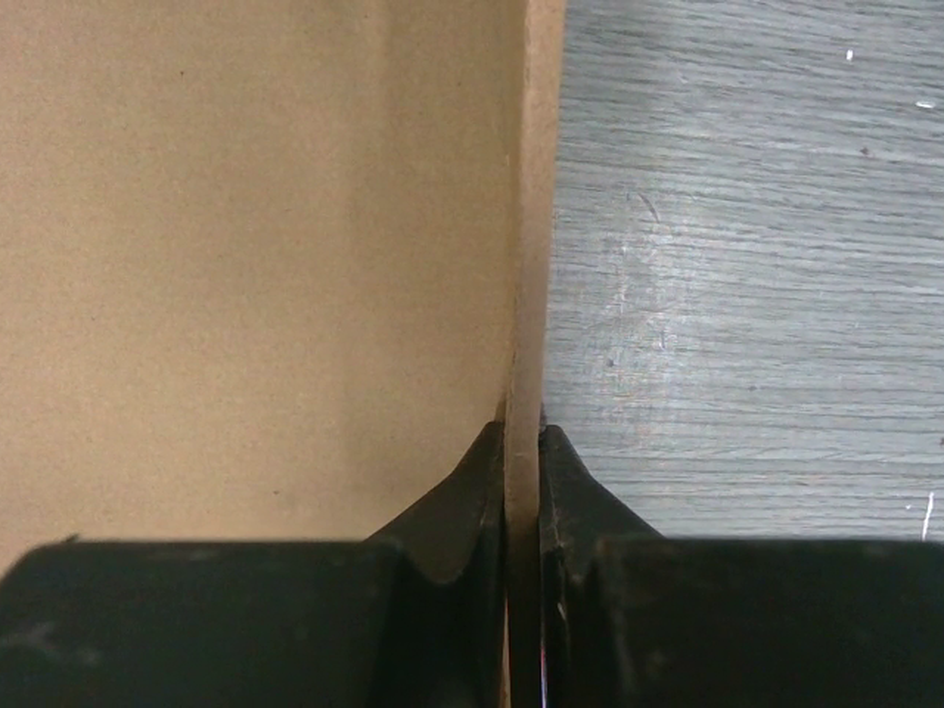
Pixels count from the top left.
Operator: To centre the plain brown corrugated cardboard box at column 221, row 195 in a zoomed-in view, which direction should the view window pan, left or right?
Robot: left
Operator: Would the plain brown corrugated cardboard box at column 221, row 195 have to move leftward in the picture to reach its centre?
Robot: no
